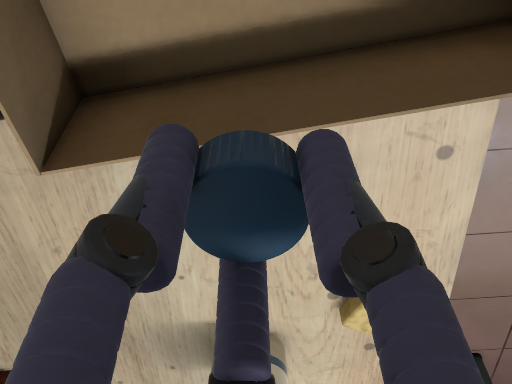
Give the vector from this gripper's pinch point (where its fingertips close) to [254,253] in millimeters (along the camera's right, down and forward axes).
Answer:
(2, 13, 4)

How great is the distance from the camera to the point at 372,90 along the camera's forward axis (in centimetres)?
25.4

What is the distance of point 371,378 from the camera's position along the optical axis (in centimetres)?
52.3

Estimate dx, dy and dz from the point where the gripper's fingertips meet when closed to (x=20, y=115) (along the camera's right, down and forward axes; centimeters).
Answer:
(-11.3, -4.2, 11.1)

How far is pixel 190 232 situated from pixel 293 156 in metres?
0.03

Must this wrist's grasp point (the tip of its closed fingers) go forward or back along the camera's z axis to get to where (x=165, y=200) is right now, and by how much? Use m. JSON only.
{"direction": "back", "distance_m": 0.028}

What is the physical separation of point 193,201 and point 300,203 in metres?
0.03

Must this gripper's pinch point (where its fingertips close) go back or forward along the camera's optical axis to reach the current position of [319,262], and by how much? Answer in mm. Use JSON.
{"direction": "back", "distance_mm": 33}

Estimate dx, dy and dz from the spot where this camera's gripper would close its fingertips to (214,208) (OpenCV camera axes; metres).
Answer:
(-0.008, 0.000, -0.005)

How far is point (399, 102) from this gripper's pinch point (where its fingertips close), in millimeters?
140

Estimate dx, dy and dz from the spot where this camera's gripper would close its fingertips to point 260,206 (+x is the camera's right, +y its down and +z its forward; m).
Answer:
(0.004, 0.000, -0.006)

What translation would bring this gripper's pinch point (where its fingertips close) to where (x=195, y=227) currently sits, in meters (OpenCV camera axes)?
(-0.013, 0.005, -0.001)

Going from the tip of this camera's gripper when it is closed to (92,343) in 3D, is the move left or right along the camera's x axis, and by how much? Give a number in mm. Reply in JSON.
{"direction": "left", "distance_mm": 21}

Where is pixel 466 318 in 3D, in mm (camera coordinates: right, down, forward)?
(812, 488, 1897)

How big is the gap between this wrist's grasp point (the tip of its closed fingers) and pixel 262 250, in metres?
0.01

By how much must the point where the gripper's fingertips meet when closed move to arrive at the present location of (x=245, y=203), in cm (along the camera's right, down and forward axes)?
(0.0, -0.1, -0.6)

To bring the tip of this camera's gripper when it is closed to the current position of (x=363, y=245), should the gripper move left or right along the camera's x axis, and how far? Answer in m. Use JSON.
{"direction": "right", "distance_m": 0.022}

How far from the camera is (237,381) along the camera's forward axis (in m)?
0.12

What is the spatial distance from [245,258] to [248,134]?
34 millimetres

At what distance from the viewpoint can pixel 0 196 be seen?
0.37 m
